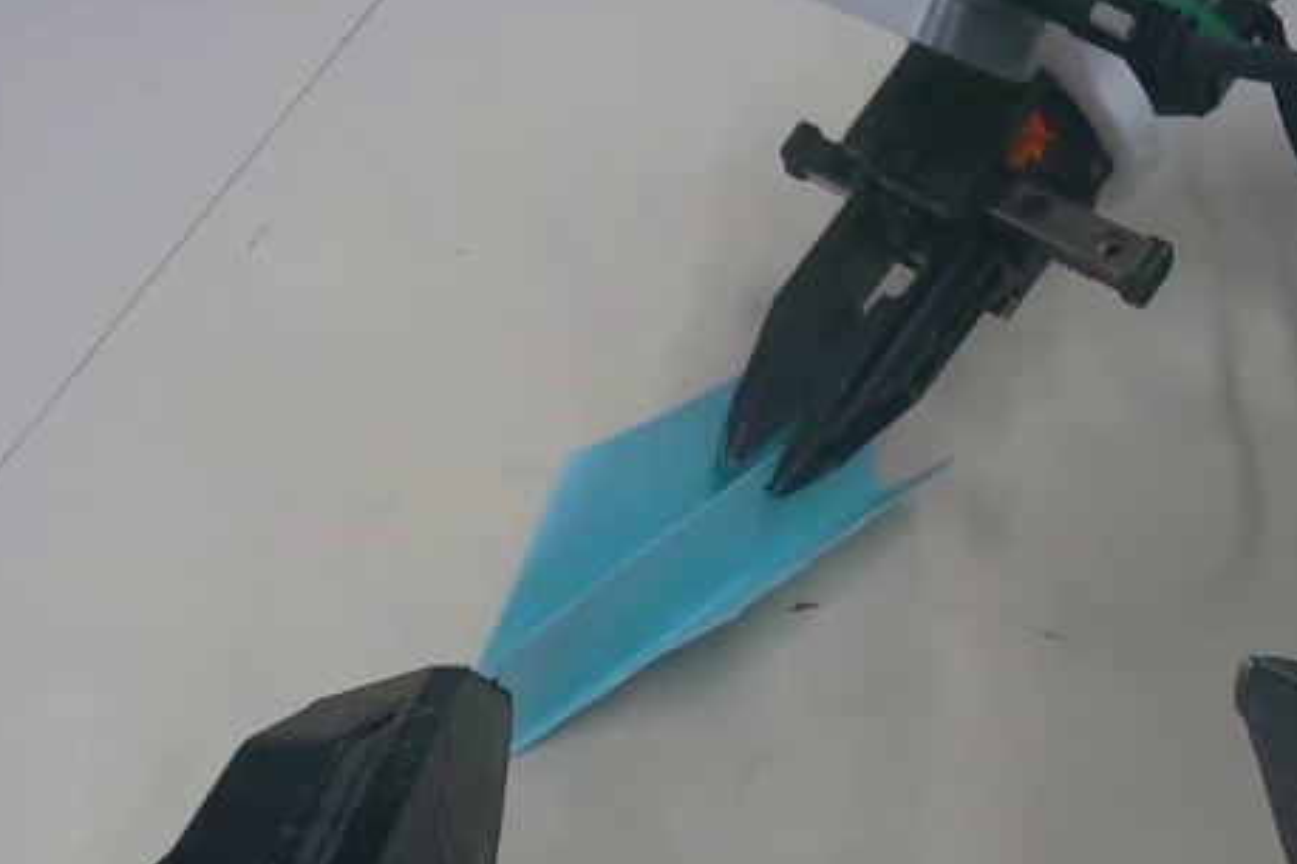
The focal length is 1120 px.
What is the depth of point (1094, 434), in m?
0.29
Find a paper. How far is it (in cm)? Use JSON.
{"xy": [655, 545], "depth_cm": 23.7}
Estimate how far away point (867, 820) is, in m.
0.23
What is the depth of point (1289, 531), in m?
0.28
